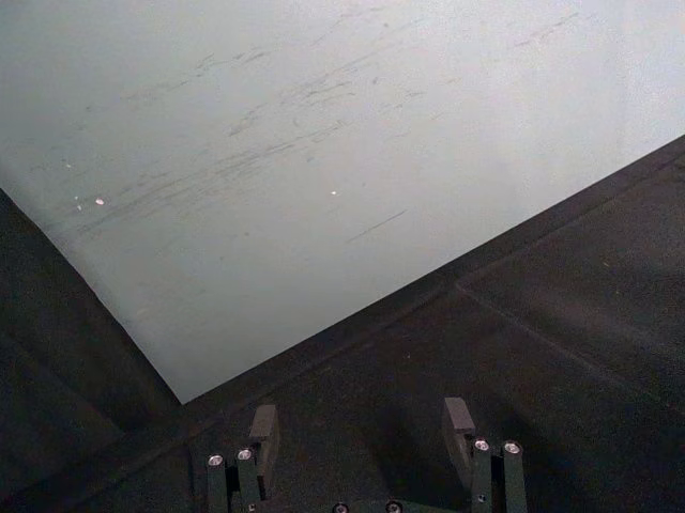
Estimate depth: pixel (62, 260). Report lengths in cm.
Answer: 57.2
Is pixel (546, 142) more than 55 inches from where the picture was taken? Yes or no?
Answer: no
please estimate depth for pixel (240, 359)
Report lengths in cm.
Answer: 74.5
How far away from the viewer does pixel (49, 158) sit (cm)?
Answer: 56.5
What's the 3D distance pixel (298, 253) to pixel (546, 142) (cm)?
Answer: 53.8
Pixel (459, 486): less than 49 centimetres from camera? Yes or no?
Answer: yes
